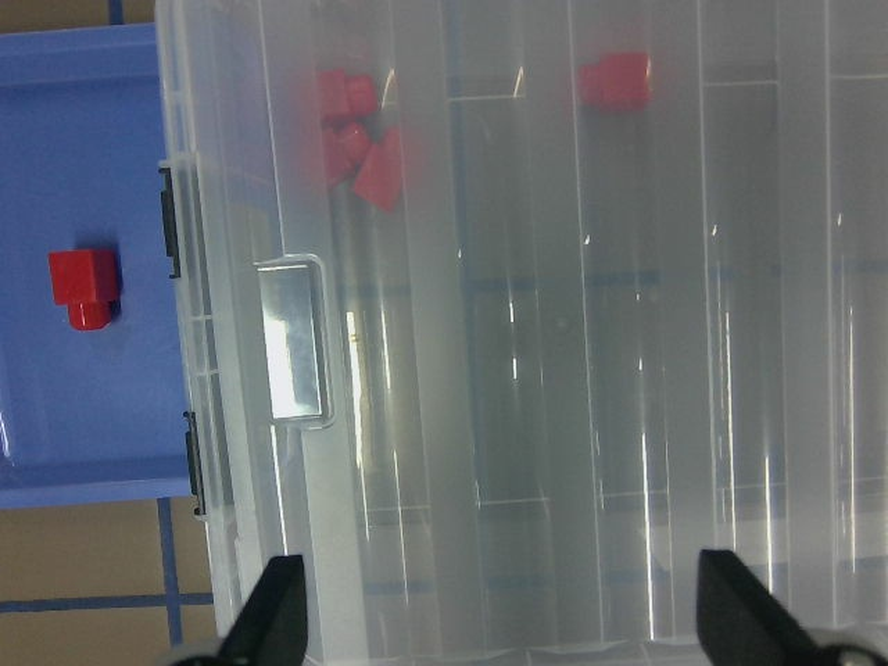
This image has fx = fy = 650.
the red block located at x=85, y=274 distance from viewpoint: 0.452 m
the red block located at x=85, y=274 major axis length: 0.057 m
